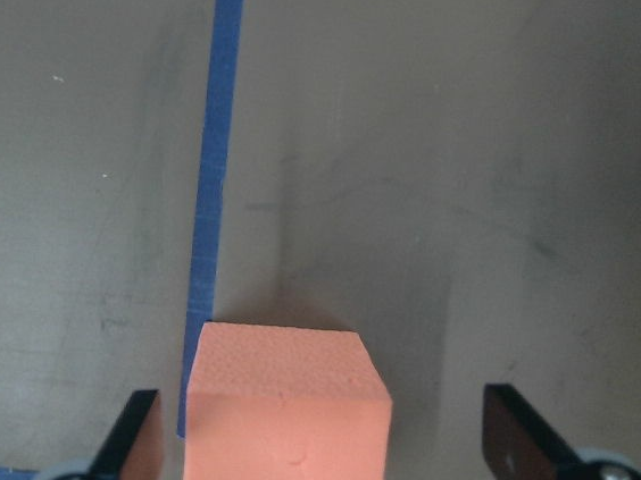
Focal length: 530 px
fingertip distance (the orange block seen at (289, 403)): 17 millimetres
